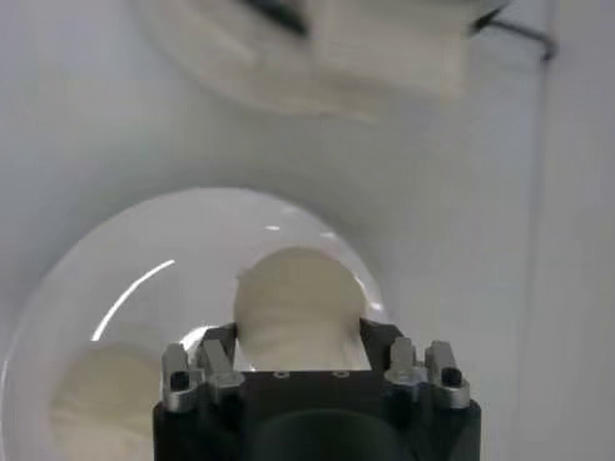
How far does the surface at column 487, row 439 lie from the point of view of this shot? 44.9 cm
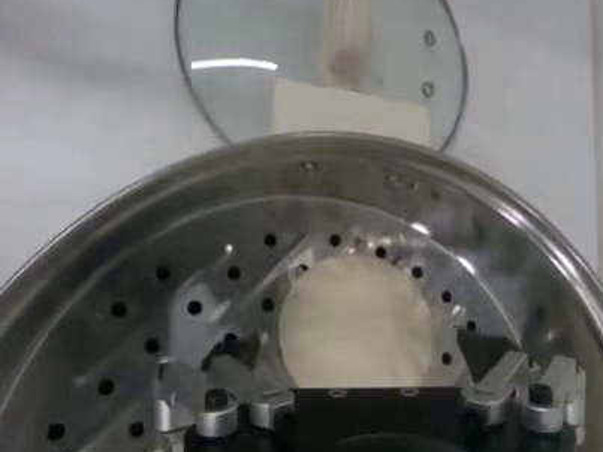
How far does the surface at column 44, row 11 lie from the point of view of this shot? 40.6 cm
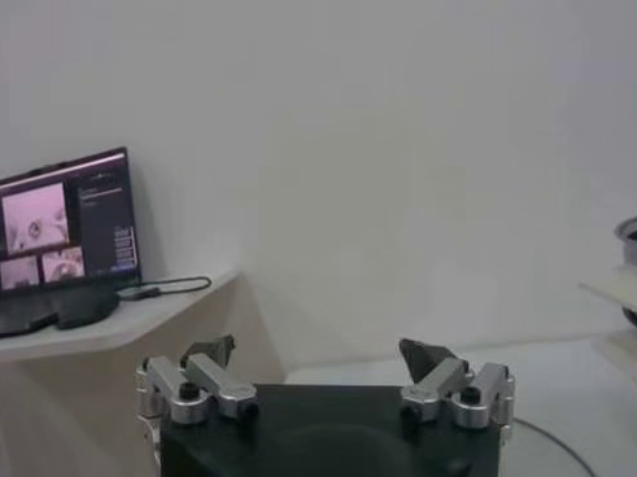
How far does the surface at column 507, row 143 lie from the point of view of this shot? 67.7 cm
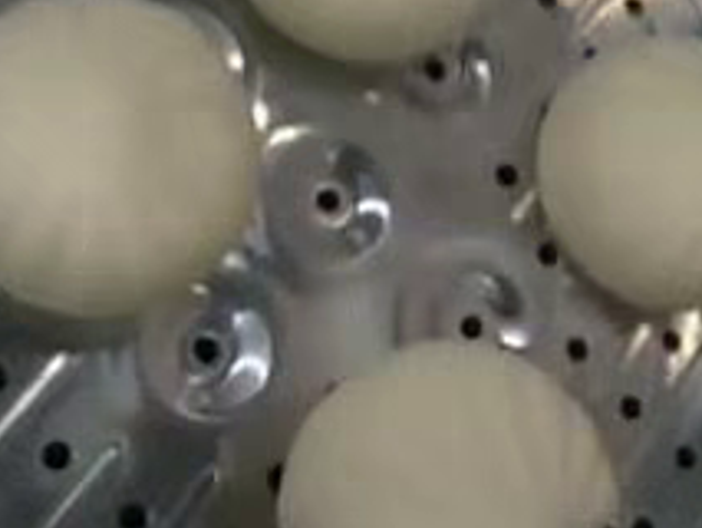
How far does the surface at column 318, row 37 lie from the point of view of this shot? 27.5 cm
